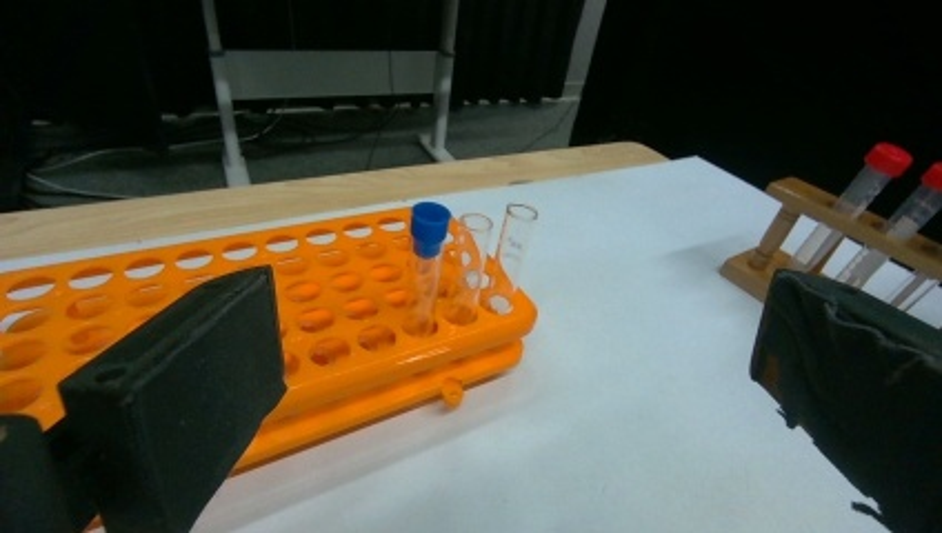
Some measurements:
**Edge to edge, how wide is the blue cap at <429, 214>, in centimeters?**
1.4

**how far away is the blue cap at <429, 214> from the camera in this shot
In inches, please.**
7.8

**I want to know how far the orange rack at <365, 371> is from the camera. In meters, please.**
0.216

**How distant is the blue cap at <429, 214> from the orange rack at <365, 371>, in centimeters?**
7.7

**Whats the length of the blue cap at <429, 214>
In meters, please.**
0.022

